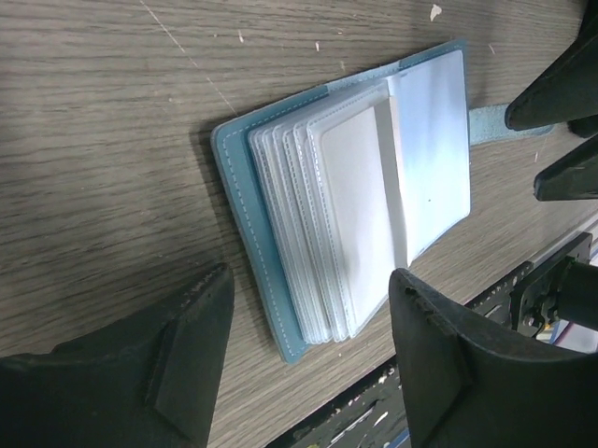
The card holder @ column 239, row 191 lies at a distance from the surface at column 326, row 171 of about 31 mm.
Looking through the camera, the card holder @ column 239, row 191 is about 139 mm away.
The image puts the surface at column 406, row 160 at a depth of 185 mm.
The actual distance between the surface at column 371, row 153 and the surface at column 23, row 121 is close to 113 mm.
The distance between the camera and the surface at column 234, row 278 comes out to 148 mm.
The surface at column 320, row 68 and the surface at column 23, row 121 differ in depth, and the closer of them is the surface at column 23, row 121.
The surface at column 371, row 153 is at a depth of 159 mm.
